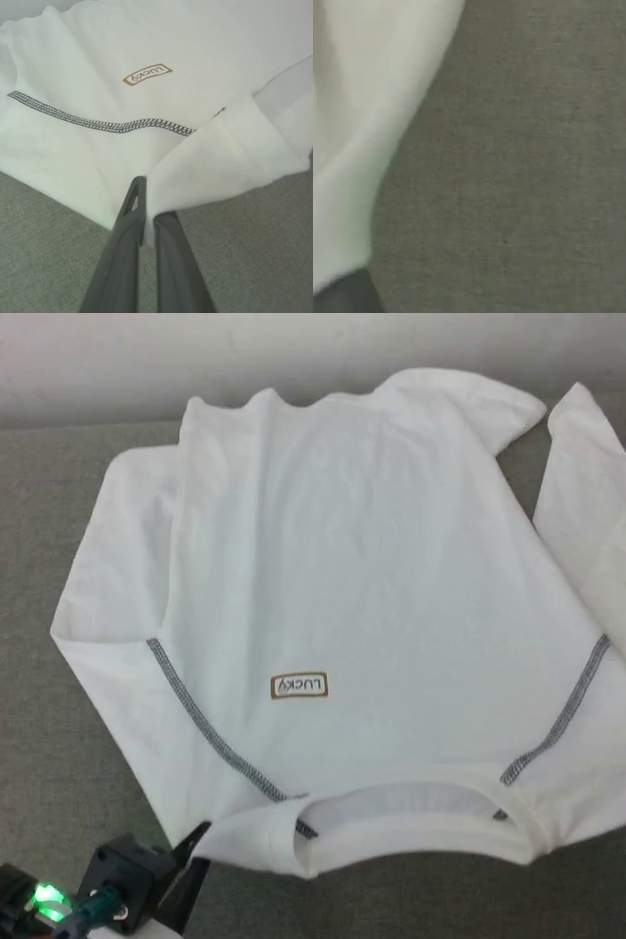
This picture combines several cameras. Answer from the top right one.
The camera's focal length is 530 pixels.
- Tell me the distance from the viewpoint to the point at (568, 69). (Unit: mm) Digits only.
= 219
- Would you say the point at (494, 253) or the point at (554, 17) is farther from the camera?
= point at (554, 17)
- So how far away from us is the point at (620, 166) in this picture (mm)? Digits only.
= 209
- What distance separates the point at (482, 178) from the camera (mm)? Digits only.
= 198
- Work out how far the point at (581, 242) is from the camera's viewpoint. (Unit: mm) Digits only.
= 197
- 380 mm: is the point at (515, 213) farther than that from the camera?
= no
